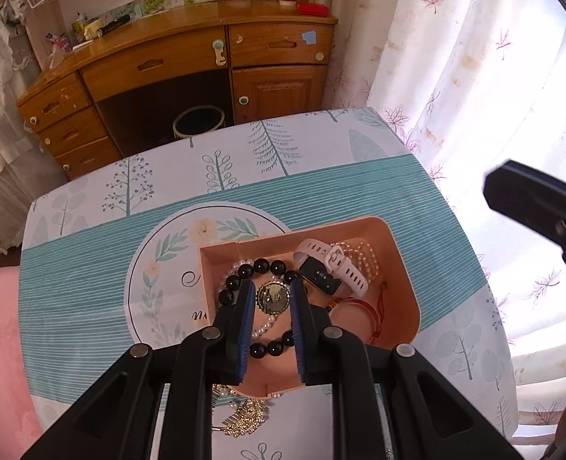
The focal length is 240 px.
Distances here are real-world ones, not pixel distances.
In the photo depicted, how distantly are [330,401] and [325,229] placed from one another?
16.7 centimetres

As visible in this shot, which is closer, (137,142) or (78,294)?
(78,294)

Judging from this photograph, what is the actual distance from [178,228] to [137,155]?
155 mm

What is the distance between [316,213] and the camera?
0.272 meters

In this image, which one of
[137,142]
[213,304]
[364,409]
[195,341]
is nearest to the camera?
[364,409]

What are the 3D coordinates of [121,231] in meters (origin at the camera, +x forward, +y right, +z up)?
(0.246, -0.197, -0.004)

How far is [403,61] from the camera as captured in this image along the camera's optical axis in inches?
15.33

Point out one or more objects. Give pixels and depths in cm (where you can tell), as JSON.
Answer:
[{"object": "tablecloth", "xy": [96, 273], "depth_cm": 21.9}, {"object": "peach tray", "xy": [404, 265]}, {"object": "pearl necklace", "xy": [362, 253]}, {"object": "black bead bracelet", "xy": [268, 267]}, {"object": "gold hair comb", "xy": [244, 421], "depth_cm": 16.7}, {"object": "gold round pendant", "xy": [273, 297]}]

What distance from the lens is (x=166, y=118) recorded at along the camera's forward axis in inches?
29.38

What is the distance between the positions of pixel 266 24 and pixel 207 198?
0.607 meters

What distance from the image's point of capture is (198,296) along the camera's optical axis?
22.2 cm

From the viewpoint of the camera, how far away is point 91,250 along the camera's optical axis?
0.231 m

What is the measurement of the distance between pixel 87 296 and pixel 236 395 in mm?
201

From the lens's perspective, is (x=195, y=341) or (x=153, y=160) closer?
(x=195, y=341)

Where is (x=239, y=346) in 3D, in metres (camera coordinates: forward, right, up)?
(0.075, -0.015, -0.040)

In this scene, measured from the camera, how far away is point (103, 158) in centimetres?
75.0

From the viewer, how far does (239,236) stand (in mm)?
253

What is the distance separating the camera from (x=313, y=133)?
1.095ft
